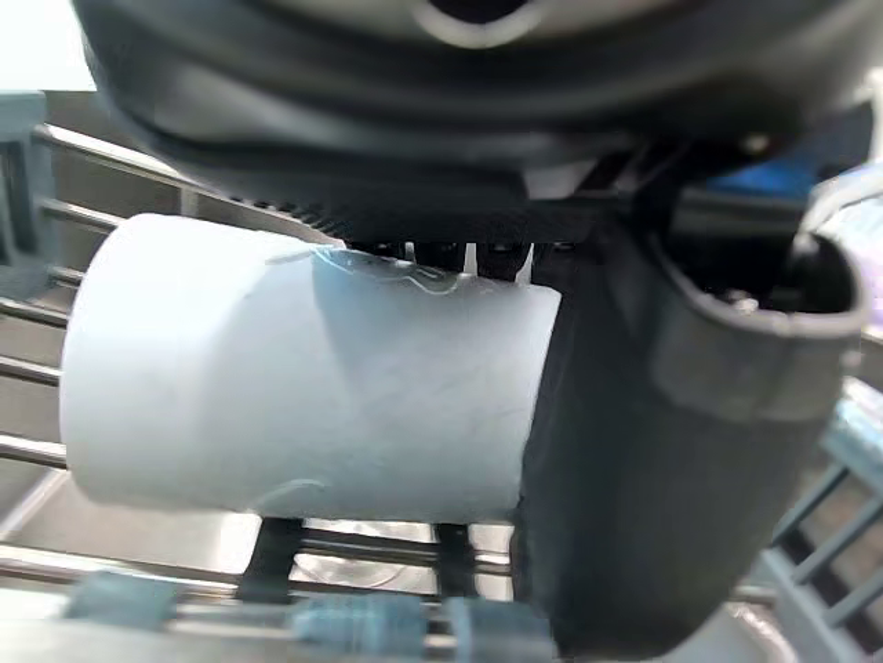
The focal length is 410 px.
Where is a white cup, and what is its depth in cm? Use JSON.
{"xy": [290, 372], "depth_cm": 7.4}
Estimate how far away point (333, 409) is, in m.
0.074
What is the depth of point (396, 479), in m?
0.077
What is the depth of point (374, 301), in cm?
8.1
